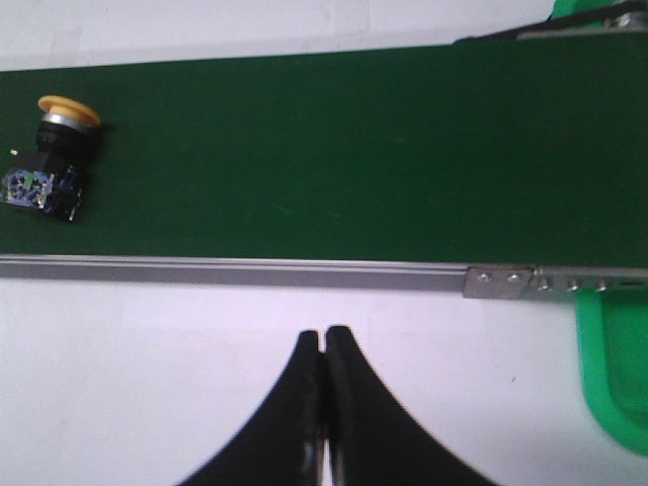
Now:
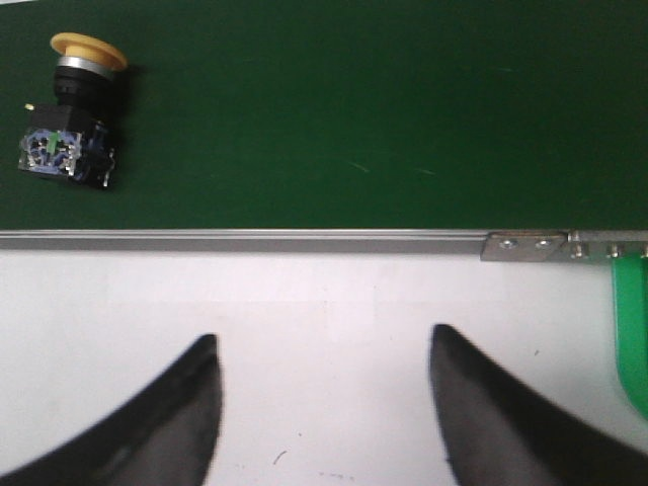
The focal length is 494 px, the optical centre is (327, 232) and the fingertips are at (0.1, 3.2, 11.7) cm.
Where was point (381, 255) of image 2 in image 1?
[373, 290]
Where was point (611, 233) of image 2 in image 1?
[569, 268]
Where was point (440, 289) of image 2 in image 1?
[427, 321]
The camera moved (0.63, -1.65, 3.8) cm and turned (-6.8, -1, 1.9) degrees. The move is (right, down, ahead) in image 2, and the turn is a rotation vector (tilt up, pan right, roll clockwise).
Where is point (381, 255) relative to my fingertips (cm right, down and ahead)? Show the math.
Same point in image 1: (373, 290)
Lens distortion: small
With the camera's turn undone = (373, 290) rotated by (6.8, 1, -1.9) degrees = (382, 229)
Parallax in y = 229 - 255 = -26 px
Pixels from centre = 229 - 232 = -3 px
Depth = (focal length * move down - pixels from centre * move ahead) / parallax = (494 * (-1.65) - (-3) * 3.8) / (-26) = (-815.1 - (-11.4)) / (-26) = -803.7 / (-26) = 30.9 cm
Right of the camera = (x - centre x) * depth / focal length = (381 - 327) * 30.9 / 494 = 3.4 cm
Down from the camera = (y - centre y) * depth / focal length = (255 - 232) * 30.9 / 494 = 1.4 cm
From the fingertips = (right, down, depth) - fingertips = (3.4, 1.4, 30.9) - (0.1, 3.2, 11.7) = (3.3, -1.8, 19.2) cm
Between the fingers? no
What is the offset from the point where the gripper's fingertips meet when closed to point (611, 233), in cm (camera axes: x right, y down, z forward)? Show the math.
Same point in image 1: (569, 268)
Lens distortion: small
With the camera's turn undone = (569, 268) rotated by (6.8, 1, -1.9) degrees = (580, 201)
Parallax in y = 201 - 233 = -32 px
Pixels from centre = 201 - 232 = -31 px
Depth = (focal length * move down - pixels from centre * move ahead) / parallax = (494 * (-1.65) - (-31) * 3.8) / (-32) = (-815.1 - (-117.8)) / (-32) = -697.3 / (-32) = 21.8 cm
Right of the camera ≈ 12.3 cm
Down from the camera ≈ 0.0 cm
From the fingertips = (right, down, depth) - fingertips = (12.3, 0.0, 21.8) - (0.1, 3.2, 11.7) = (12.2, -3.2, 10.1) cm
Between the fingers? no
